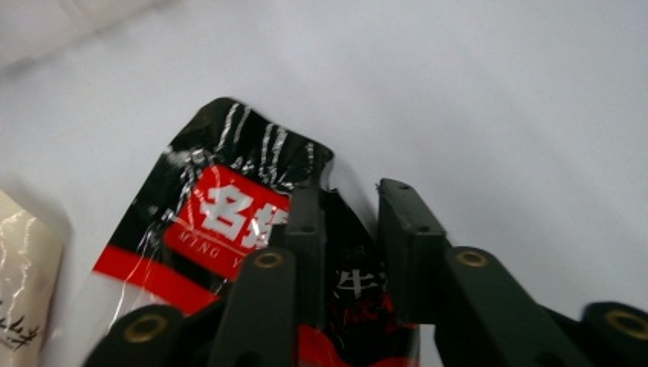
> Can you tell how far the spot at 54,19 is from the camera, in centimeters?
approx. 11.4 cm
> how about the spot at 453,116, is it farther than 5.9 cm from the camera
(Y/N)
Y
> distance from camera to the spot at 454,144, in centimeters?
approx. 12.3 cm
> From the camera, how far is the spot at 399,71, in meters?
approx. 0.130 m
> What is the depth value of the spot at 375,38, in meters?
approx. 0.134 m
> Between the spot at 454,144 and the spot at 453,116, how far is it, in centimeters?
approx. 1.1 cm
